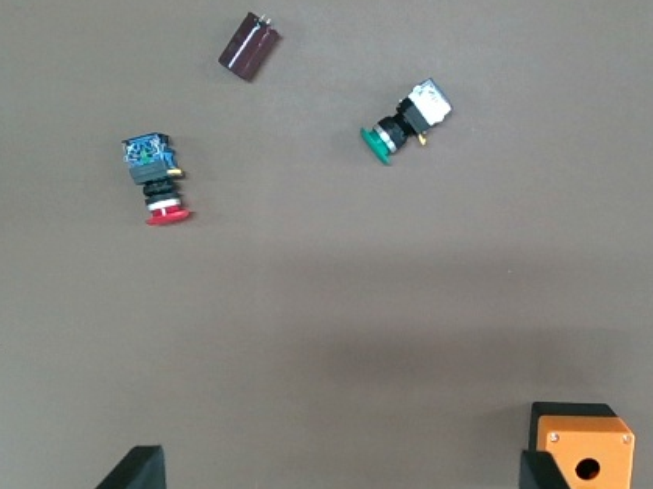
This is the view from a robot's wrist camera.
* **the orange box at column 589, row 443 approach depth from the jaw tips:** 0.35 m
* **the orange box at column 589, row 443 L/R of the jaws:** Right
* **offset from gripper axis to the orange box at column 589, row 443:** Right by 0.19 m and down by 0.16 m
